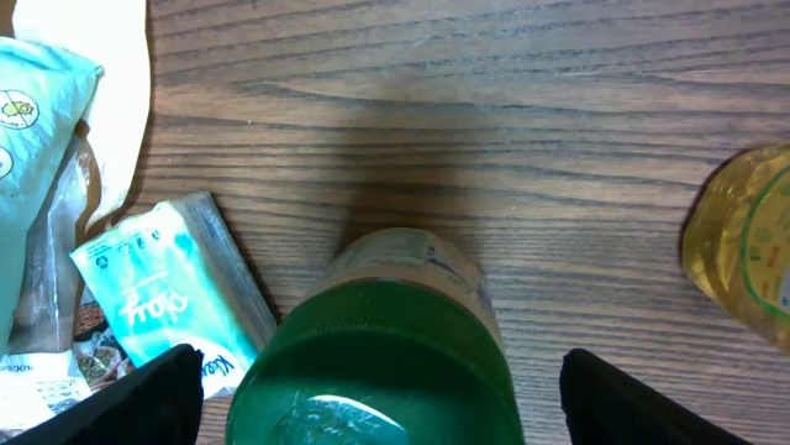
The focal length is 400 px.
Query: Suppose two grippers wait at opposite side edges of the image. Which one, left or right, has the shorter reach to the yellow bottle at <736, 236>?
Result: right
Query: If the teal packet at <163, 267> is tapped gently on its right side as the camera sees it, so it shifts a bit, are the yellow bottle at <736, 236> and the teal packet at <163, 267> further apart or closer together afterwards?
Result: further apart
